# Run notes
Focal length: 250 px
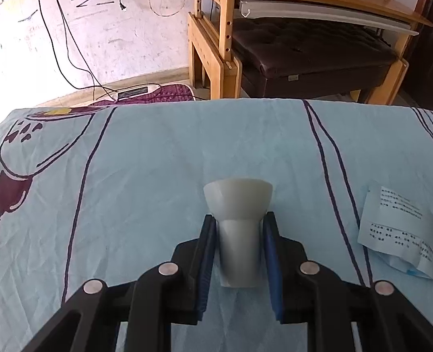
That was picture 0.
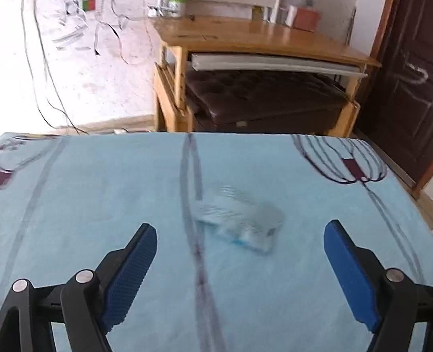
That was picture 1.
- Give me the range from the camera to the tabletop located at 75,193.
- Approx. 0.212 m
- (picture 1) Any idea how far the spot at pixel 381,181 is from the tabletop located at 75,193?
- Approx. 0.355 m
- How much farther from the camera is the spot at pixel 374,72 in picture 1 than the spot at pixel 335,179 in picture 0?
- 1.358 m
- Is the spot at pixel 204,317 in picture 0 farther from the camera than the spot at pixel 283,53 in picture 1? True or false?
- False
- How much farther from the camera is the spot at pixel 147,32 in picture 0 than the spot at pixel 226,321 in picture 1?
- 0.992 m
